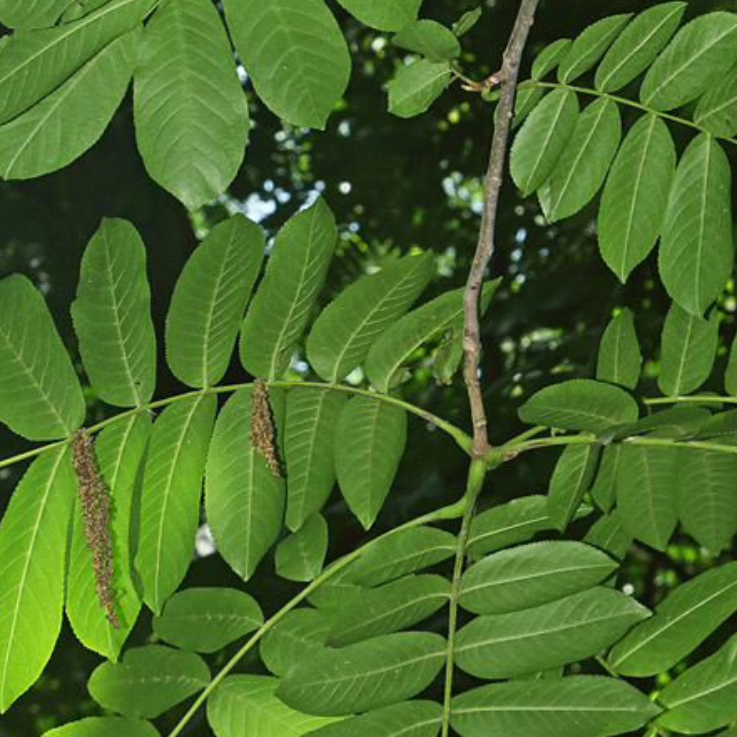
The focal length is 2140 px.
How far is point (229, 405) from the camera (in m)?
0.83
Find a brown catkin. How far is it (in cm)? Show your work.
Location: (96, 522)
Edge pixels: (81, 428), (112, 629)
Apparent size = √((112 − 81)² + (629 − 428)²) = 203 px
Physical size ≈ 7.4 cm
Distance from the camera = focal length × physical size / apparent size = 2140 × 7.4 / 203 = 78.0 cm
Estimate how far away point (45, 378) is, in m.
0.81
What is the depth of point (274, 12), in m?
0.78
